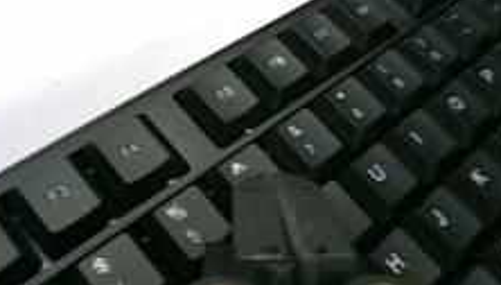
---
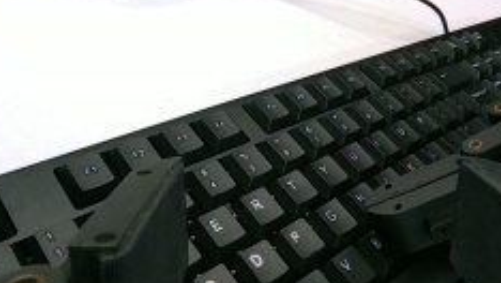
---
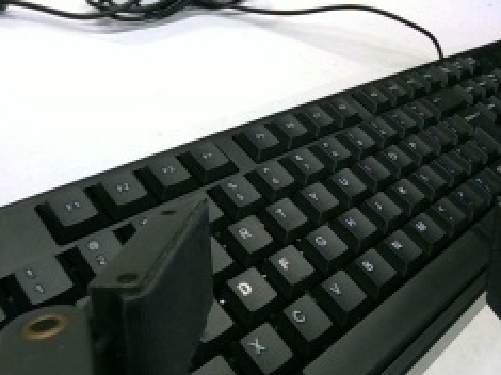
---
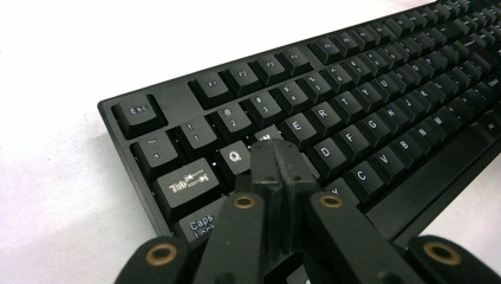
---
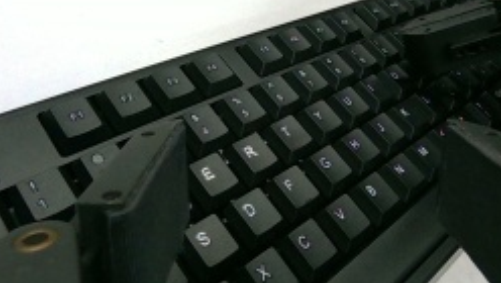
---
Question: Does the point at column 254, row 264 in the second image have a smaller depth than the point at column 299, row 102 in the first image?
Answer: no

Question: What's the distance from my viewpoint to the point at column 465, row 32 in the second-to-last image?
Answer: about 22.4 centimeters

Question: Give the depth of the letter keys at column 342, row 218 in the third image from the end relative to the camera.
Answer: about 19.0 centimeters

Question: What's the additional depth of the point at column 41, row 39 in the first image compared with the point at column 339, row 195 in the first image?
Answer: about 3.4 centimeters

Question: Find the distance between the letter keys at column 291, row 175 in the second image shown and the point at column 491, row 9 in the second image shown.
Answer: about 35.0 centimeters

